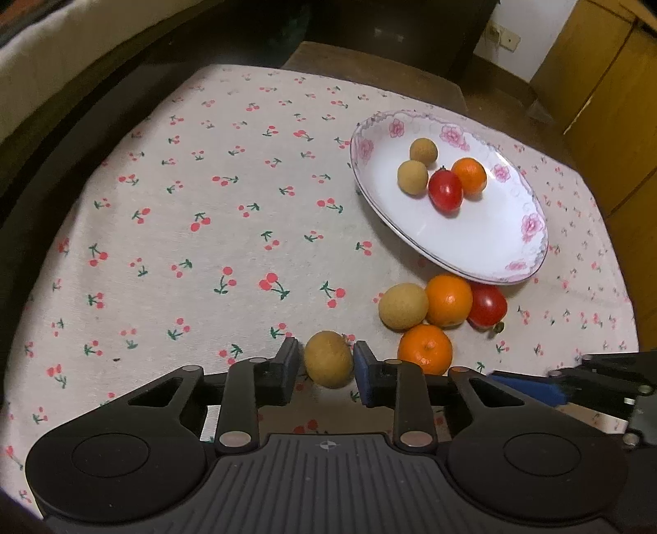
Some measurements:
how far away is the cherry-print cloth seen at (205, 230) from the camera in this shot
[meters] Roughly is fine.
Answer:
0.20 m.
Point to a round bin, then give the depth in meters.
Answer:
No round bin visible.
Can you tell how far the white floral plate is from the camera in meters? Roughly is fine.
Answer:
0.24 m.
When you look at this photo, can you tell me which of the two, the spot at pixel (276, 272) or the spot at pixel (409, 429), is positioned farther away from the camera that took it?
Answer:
The spot at pixel (276, 272).
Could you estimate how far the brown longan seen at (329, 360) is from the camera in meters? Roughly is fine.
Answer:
0.15 m.
